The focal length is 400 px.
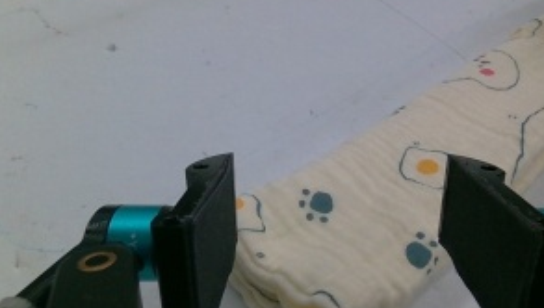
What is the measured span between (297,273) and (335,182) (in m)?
0.053

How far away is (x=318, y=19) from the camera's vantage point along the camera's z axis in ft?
0.954

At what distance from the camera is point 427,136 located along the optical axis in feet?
0.641

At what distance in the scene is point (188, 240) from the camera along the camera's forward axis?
0.072 m

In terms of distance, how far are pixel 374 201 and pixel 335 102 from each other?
86mm

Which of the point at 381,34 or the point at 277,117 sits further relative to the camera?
the point at 381,34

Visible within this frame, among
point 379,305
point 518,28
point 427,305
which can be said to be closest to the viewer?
point 379,305

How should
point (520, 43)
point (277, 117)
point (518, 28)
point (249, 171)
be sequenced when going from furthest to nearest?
point (518, 28)
point (520, 43)
point (277, 117)
point (249, 171)

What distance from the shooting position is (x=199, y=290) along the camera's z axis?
0.074m

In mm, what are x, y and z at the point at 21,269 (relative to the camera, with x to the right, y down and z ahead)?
(-99, 46, 165)

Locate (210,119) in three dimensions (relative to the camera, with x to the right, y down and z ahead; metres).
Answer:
(-0.033, -0.018, 0.222)

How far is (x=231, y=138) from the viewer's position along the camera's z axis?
21.5 cm

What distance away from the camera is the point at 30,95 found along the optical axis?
22.3cm

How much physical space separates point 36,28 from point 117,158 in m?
0.119

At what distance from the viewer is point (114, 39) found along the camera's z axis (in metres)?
0.258

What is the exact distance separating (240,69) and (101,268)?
19.6cm

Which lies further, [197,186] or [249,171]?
[249,171]

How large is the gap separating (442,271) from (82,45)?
237 millimetres

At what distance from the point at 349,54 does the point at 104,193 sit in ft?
0.567

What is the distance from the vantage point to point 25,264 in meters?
0.166

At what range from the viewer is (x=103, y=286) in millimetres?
62

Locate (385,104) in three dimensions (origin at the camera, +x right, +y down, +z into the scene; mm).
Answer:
(69, -30, 240)
